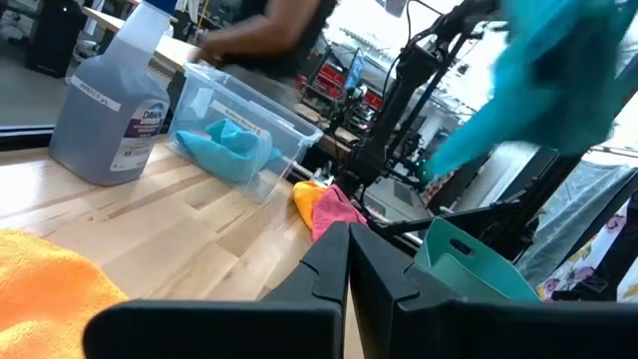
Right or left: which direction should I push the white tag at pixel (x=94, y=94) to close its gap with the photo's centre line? right
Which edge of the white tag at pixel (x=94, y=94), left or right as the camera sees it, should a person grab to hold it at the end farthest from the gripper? left
